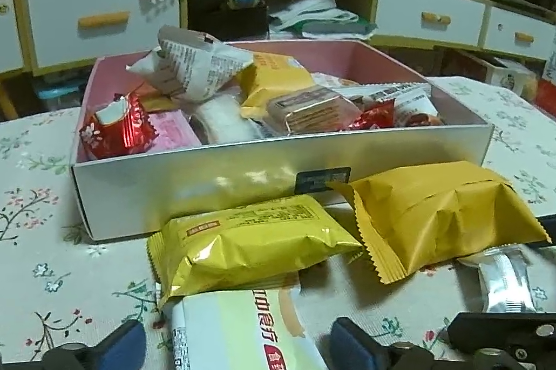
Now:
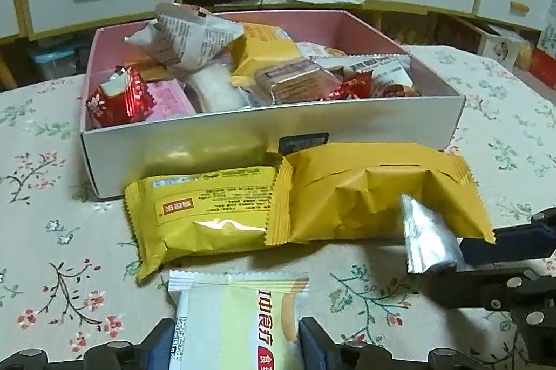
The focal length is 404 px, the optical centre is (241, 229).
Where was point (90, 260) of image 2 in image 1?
[80, 312]
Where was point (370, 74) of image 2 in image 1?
[392, 102]
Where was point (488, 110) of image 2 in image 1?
[510, 141]
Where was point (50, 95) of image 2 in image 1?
[47, 127]
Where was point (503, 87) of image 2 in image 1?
[521, 116]
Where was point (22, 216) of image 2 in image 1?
[8, 257]
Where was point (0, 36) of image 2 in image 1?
[5, 70]
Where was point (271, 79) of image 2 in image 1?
[286, 108]
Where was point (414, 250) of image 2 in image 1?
moved
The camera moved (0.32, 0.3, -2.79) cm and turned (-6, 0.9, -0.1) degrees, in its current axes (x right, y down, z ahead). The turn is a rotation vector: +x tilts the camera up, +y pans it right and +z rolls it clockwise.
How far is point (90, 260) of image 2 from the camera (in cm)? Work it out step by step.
In image 1: (80, 312)
Lens distortion: too large to triangulate
Depth by eye ≈ 19.8 cm
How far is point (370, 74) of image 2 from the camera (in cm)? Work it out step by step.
In image 1: (392, 102)
Lens distortion: too large to triangulate
Depth by eye ≈ 24.7 cm
